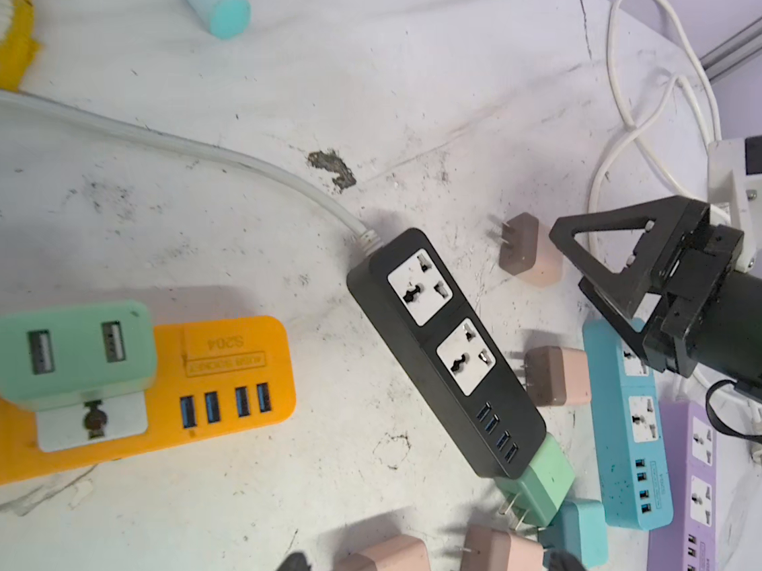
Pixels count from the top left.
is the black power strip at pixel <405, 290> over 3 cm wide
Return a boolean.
True
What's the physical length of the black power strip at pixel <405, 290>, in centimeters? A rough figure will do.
A ruler laid along the black power strip at pixel <405, 290> would read about 16 cm.
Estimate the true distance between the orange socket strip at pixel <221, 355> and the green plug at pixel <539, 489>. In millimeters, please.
The straight-line distance between the orange socket strip at pixel <221, 355> and the green plug at pixel <539, 489> is 210 mm.
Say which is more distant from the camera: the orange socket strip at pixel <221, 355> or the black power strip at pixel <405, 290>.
Of the orange socket strip at pixel <221, 355> and the black power strip at pixel <405, 290>, the one sitting further away is the black power strip.
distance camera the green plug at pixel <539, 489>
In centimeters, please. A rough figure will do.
Looking through the camera, the green plug at pixel <539, 489> is about 30 cm away.
